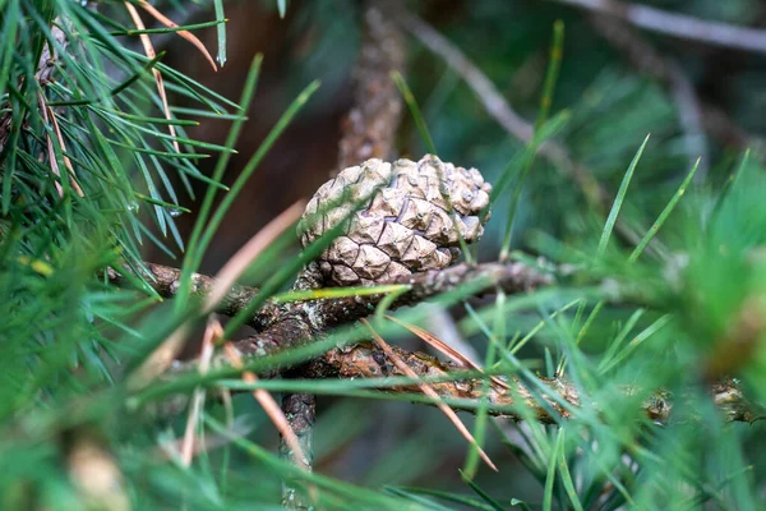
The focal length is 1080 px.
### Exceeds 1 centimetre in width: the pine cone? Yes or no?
yes

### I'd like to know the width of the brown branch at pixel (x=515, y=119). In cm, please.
0.8

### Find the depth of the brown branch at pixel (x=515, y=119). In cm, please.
45.9

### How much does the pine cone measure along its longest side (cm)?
4.3

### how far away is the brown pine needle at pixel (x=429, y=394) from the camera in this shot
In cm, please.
22.5

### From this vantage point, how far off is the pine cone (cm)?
24.7

